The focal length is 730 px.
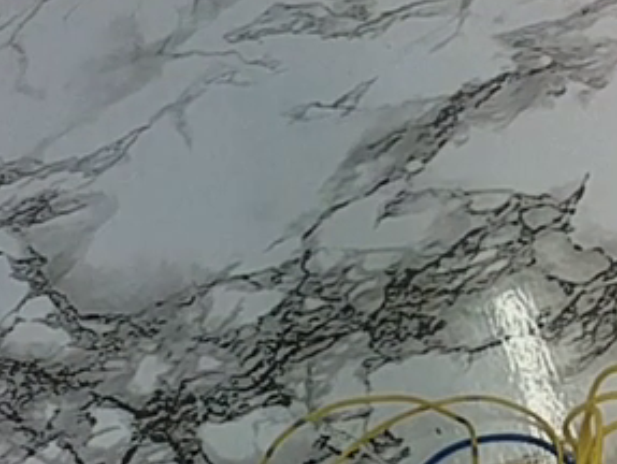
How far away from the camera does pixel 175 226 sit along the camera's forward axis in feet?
0.893

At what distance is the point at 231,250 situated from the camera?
0.855ft

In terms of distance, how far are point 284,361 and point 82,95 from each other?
0.164 meters

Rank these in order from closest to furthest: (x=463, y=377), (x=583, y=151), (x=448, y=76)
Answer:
1. (x=463, y=377)
2. (x=583, y=151)
3. (x=448, y=76)

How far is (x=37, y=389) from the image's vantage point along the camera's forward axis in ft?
0.851

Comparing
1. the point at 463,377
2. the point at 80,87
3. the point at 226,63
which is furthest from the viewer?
the point at 80,87

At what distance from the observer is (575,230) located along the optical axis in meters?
0.227

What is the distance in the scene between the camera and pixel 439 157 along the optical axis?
0.253 metres

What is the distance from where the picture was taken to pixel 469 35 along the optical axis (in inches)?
10.77

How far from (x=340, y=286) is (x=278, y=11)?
0.133 meters

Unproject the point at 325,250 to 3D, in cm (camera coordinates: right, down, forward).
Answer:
(0.6, 0.6, 25.0)

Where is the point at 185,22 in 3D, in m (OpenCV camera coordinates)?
(-0.057, -0.095, 0.321)

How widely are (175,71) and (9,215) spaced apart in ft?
0.312

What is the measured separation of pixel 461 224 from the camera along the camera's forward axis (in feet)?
0.786

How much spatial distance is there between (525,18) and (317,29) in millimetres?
86

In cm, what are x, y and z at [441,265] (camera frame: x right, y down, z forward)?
(4.4, 1.1, 23.5)

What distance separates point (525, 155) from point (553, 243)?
3.5cm

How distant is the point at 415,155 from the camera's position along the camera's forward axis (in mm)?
256

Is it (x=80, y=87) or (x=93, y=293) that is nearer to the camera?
(x=93, y=293)

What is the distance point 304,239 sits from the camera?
254 mm

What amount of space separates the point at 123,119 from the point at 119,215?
4.7 cm

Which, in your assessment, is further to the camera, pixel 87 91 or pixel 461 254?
pixel 87 91

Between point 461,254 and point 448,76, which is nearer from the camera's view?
point 461,254
